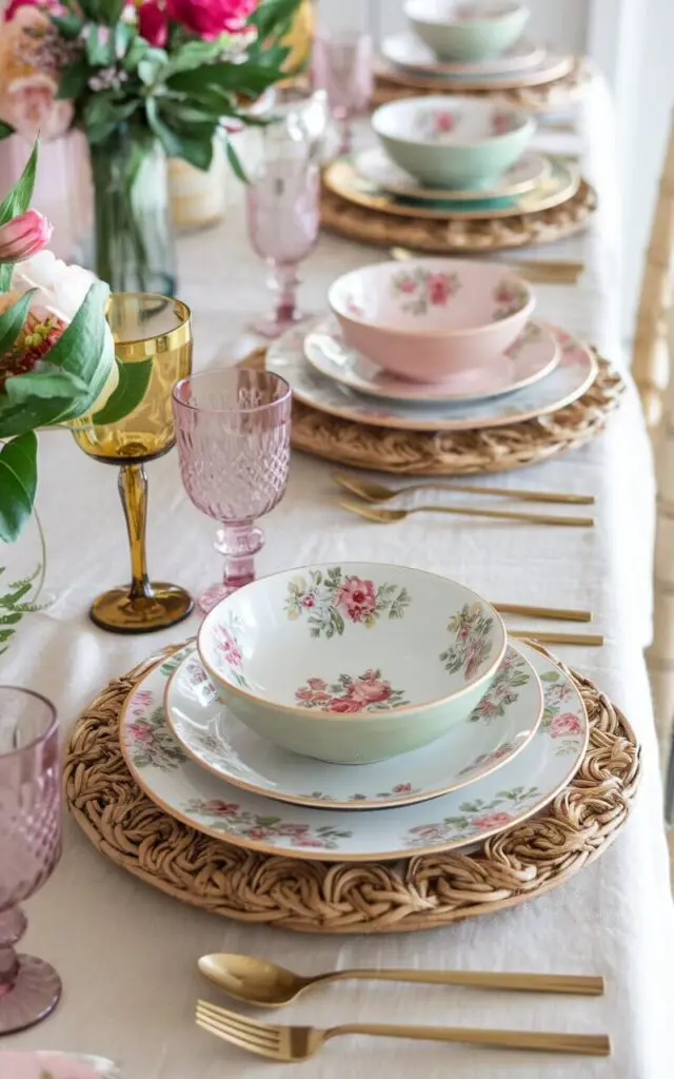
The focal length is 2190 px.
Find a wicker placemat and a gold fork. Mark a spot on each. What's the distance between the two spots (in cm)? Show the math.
Wicker placemat: at (335, 882), depth ≈ 115.1 cm
Gold fork: at (313, 1036), depth ≈ 107.9 cm
Difference across the image ≈ 6.6 cm
Depth difference = 115.1 - 107.9 = 7.2 cm
Straight-line distance = sqrt(difference across the image^2 + depth difference^2) = sqrt(6.6^2 + 7.2^2) = 9.8 cm
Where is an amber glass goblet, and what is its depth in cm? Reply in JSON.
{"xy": [141, 445], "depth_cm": 142.6}
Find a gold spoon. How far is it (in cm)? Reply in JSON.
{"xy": [289, 983], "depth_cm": 111.0}
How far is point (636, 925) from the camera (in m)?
1.157
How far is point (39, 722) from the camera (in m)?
1.049
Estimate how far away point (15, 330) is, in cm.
118.0
